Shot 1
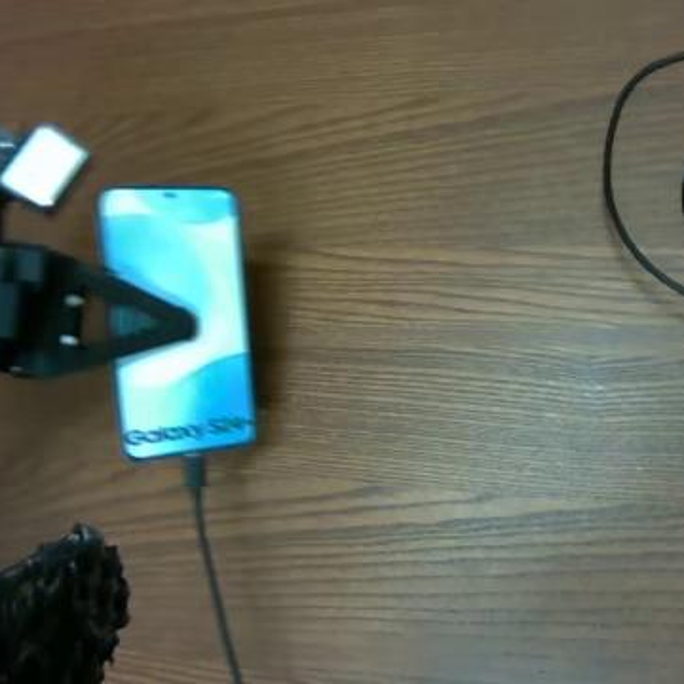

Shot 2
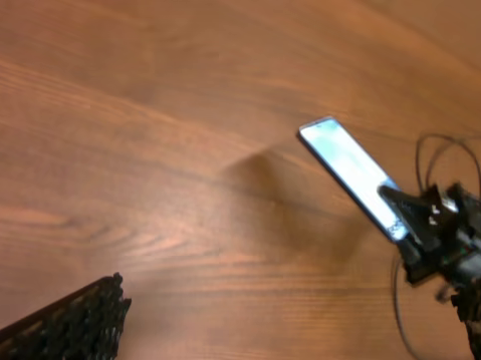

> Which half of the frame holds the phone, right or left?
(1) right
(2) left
1
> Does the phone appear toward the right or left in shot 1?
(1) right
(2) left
2
